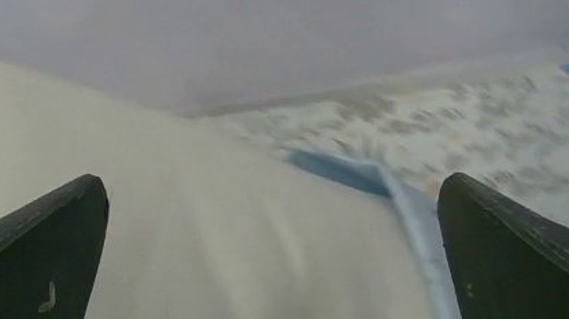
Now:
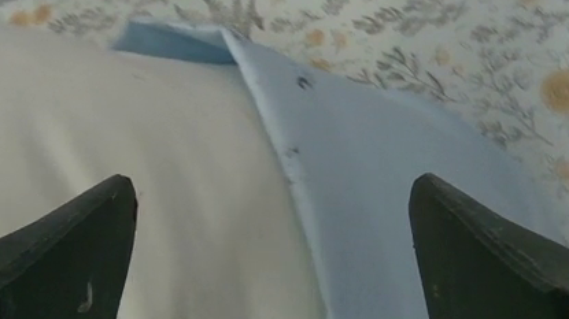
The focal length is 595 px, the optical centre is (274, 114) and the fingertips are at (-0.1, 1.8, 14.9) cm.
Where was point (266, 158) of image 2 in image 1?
[415, 263]
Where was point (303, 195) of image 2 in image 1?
[439, 291]
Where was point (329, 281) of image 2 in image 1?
out of view
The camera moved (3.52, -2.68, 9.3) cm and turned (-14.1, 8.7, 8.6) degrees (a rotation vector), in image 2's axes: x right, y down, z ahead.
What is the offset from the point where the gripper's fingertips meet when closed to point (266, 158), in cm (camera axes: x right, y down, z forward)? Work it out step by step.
Match in image 1: (415, 263)
Lens distortion: small
With the camera's turn undone = (415, 263) rotated by (14.1, -8.7, -8.6) degrees = (328, 97)
Disparity in x = 328 - 266 = 62 px
Pixels from centre = 328 - 274 = 54 px
Depth = (focal length · move right - pixels from centre · move ahead) / disparity = (595 · 3.52 - 54 · 9.3) / 62 = (2094.4 - 502.2) / 62 = 1592.2 / 62 = 25.7 cm
Right of the camera = (x - centre x) · depth / focal length = (266 - 274) · 25.7 / 595 = -0.3 cm
Down from the camera = (y - centre y) · depth / focal length = (158 - 114) · 25.7 / 595 = 1.9 cm
Offset = (right, down, depth) - fingertips = (-0.3, 1.9, 25.7) - (-0.1, 1.8, 14.9) = (-0.2, 0.1, 10.8) cm
Would the fingertips close on that exact spot? no
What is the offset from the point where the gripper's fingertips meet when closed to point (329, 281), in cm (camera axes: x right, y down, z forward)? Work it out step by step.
Match in image 1: out of view, so can't triangulate
Depth ≈ 21.9 cm
Right of the camera = (x - centre x) · depth / focal length = (329 - 274) · 21.9 / 595 = 2.0 cm
Down from the camera = (y - centre y) · depth / focal length = (281 - 114) · 21.9 / 595 = 6.1 cm
Offset = (right, down, depth) - fingertips = (2.0, 6.1, 21.9) - (-0.1, 1.8, 14.9) = (2.1, 4.3, 7.0) cm
Would the fingertips close on that exact spot? no
